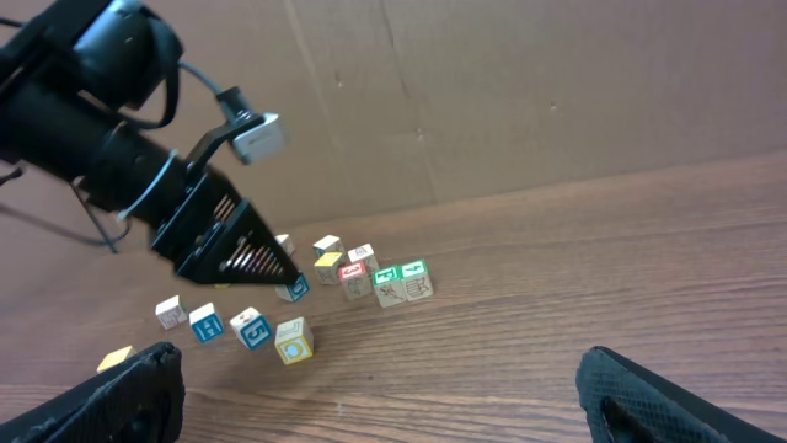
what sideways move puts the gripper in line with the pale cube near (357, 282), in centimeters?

4.0 centimeters left

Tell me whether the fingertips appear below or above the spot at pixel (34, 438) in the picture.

above

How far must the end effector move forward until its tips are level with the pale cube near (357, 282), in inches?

approx. 12.6 inches

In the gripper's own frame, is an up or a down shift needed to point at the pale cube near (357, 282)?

down

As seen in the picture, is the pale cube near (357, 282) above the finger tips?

yes

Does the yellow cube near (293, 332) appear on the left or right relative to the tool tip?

left

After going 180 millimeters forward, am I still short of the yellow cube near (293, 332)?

yes

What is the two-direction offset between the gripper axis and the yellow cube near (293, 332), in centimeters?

9.8 centimeters left / 19.6 centimeters down

